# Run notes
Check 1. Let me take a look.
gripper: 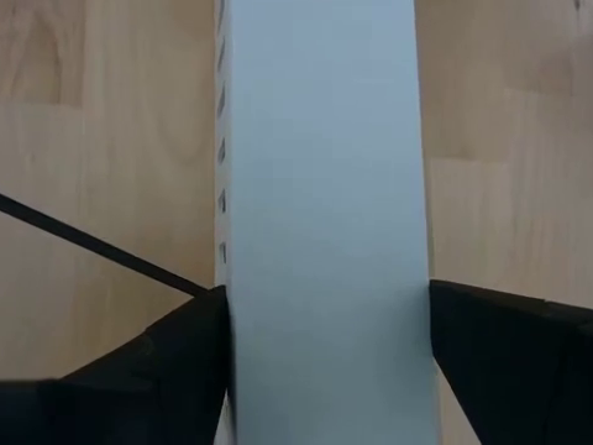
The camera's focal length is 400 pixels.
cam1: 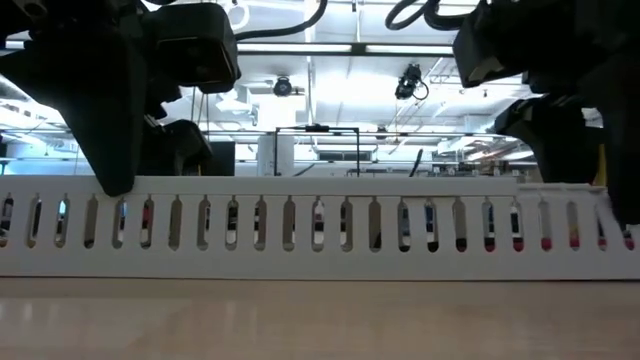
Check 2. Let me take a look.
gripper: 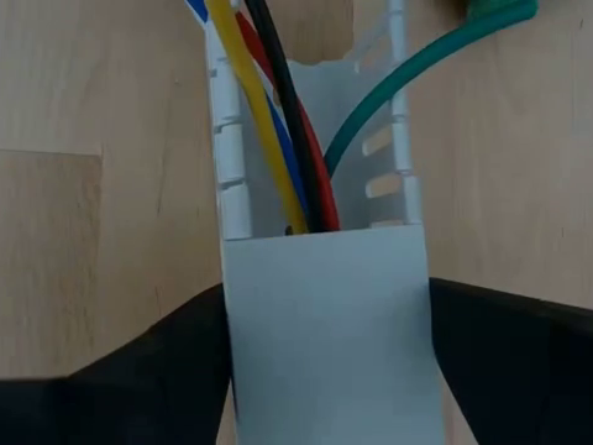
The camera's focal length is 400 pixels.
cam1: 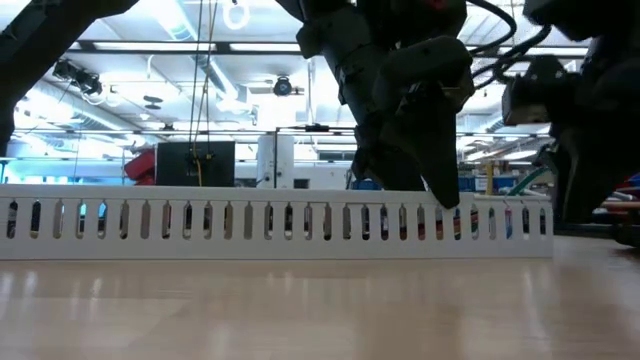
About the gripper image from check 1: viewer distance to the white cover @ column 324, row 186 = 0.09 m
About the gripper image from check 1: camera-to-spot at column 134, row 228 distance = 0.12 m
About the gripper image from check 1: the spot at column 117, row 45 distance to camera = 0.12 m
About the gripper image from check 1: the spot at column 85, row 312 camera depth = 0.11 m
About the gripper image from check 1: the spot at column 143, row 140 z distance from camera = 0.12 m
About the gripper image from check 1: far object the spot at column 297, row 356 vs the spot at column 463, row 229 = the spot at column 463, row 229
